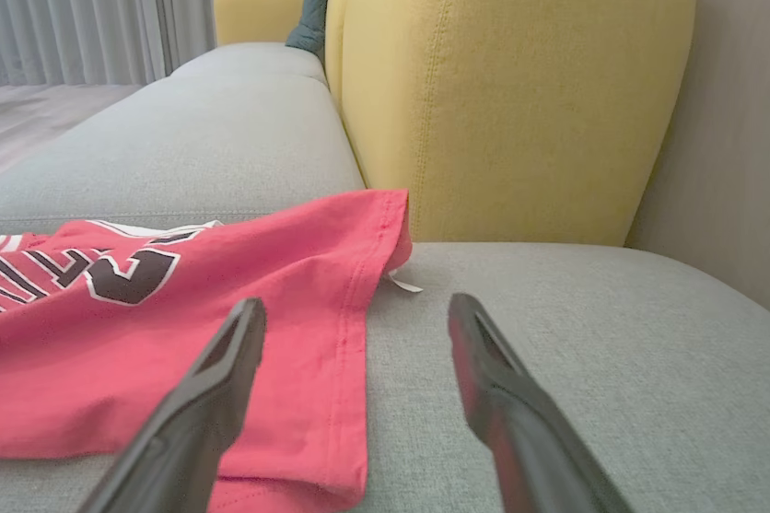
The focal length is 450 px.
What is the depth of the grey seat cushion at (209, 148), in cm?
72.6
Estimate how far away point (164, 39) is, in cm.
322.3
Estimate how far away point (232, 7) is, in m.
2.457
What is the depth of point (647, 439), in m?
0.228
